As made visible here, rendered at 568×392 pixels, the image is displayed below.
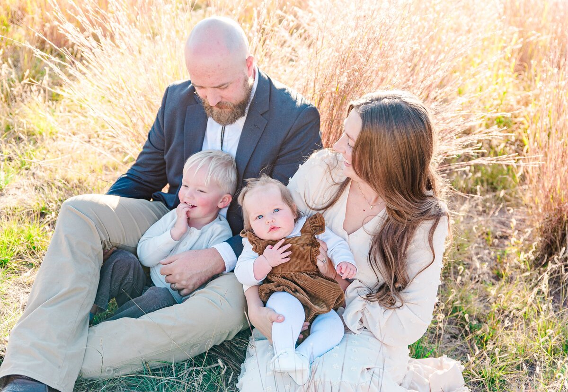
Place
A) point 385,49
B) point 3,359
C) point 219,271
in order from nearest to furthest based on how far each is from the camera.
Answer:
point 3,359, point 219,271, point 385,49

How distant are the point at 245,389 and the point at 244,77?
168 cm

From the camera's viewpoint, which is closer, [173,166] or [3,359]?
[3,359]

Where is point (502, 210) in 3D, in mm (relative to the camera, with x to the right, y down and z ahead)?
(1857, 125, 4512)

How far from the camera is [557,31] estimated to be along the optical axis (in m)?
5.45

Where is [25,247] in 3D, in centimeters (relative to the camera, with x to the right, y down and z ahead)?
(-170, 34, 350)

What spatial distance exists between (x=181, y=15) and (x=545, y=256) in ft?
10.5

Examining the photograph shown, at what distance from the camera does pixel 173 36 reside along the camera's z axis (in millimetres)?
3881

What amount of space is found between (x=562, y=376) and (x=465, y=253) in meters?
1.31

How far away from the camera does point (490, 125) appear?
16.1ft

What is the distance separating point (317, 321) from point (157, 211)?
1.28 m

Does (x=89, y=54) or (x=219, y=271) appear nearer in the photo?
(x=219, y=271)

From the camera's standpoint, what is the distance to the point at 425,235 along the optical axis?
2.50m

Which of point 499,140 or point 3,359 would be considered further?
point 499,140

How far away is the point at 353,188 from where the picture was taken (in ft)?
9.02

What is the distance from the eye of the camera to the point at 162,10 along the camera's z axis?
3.70 m

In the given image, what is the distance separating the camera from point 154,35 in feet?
19.4

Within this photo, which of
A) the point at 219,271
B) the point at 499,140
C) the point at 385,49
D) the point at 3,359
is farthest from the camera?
the point at 499,140

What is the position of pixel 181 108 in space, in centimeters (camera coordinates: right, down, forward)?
(-63, -54, 325)

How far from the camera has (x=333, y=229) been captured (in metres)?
2.72

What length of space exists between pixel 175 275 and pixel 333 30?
1867 mm

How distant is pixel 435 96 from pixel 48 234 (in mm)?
2870

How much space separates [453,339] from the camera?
3.29 m
